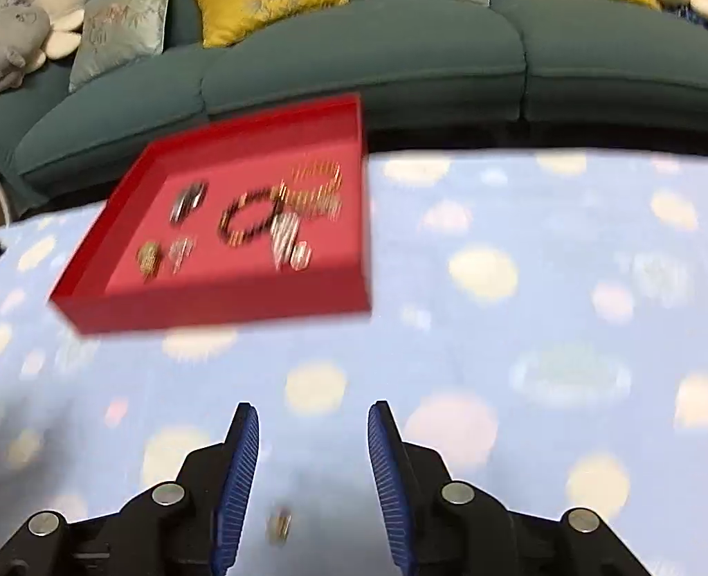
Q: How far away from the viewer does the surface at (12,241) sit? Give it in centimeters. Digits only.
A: 45.9
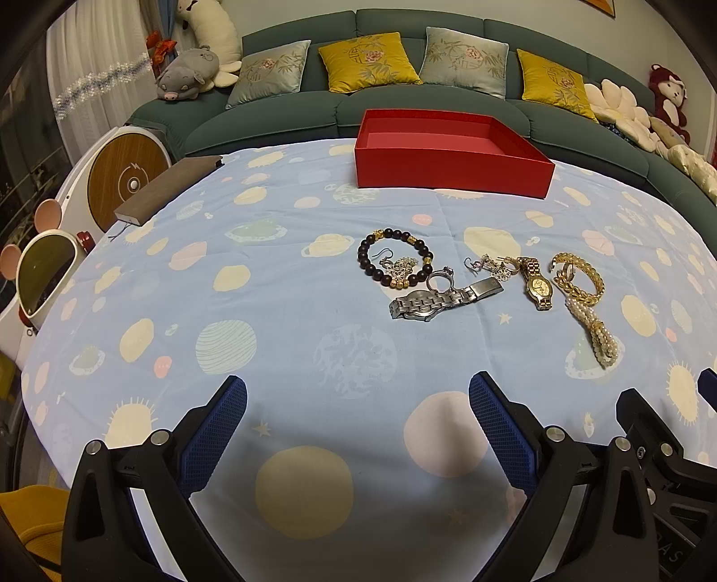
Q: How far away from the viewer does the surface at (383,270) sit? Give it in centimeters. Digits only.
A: 21.4
